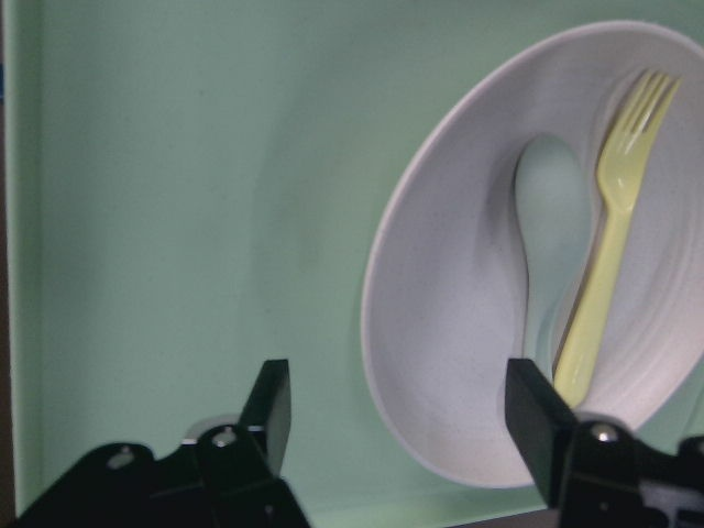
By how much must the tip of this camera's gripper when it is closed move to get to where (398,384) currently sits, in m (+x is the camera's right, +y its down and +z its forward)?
(0.004, 0.013, 0.057)

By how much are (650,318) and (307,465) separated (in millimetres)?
190

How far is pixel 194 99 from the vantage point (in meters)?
0.17

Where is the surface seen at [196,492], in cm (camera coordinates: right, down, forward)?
(-2.9, 4.1, 9.0)

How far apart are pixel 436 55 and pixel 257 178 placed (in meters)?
0.08

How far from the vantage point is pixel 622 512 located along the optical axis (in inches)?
3.08

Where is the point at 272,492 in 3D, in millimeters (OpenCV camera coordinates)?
(-16, 41, 91)

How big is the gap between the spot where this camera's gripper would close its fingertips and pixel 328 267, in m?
0.06

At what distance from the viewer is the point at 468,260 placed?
0.22 meters

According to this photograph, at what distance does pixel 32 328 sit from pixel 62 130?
0.218 feet

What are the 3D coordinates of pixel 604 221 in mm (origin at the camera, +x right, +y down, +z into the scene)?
(113, -19, 238)

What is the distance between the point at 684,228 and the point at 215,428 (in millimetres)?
245

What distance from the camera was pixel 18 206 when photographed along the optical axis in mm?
159

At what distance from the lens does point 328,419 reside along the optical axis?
225 mm

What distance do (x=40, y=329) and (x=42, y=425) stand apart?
3.6 centimetres

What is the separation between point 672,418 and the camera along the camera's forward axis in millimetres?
324

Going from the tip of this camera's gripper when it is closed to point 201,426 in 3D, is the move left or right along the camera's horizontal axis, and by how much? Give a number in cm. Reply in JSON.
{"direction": "left", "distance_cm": 4.8}

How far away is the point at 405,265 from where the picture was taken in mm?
207

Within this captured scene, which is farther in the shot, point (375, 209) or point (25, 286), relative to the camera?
point (375, 209)

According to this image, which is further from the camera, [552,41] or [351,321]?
[351,321]

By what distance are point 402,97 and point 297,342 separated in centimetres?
10.4

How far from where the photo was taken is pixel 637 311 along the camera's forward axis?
0.27 metres

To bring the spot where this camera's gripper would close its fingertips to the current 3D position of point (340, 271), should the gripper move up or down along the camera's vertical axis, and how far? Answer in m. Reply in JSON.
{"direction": "up", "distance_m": 0.035}

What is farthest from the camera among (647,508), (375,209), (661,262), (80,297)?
(661,262)

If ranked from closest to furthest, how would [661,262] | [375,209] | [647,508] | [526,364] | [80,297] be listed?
[647,508] < [526,364] < [80,297] < [375,209] < [661,262]

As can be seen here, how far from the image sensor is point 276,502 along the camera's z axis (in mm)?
89

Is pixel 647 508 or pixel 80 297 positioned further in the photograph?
pixel 80 297
